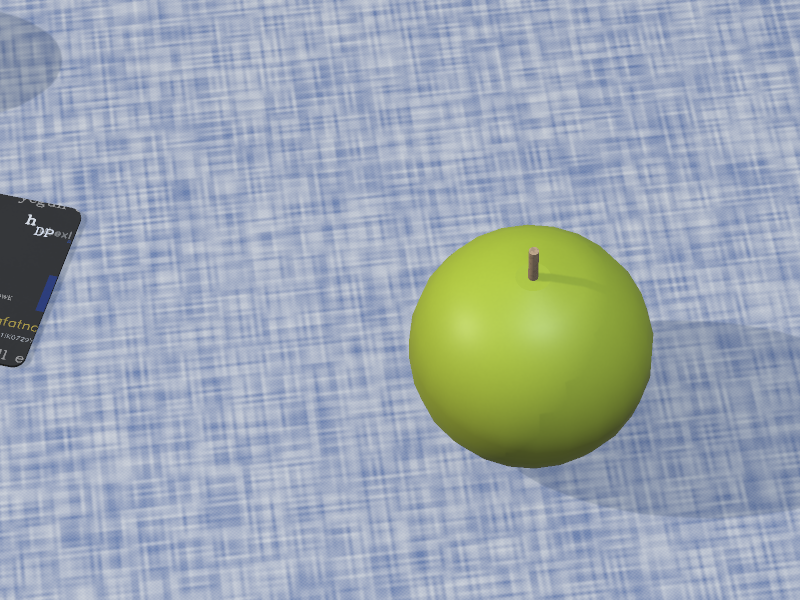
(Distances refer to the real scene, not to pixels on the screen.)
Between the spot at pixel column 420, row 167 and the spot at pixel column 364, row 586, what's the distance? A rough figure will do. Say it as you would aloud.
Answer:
Fourteen centimetres.
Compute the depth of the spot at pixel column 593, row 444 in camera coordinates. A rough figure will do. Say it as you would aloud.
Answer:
Ninety centimetres.
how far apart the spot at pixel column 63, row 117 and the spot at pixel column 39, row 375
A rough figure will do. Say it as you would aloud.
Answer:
Nine centimetres.
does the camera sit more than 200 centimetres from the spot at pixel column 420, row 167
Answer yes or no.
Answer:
No.
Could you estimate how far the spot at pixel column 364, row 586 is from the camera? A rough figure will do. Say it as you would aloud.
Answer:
Ninety centimetres.
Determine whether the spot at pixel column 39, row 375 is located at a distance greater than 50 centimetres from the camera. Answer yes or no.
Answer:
Yes.
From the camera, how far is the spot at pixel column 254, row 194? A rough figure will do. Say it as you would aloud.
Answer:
Ninety-seven centimetres.
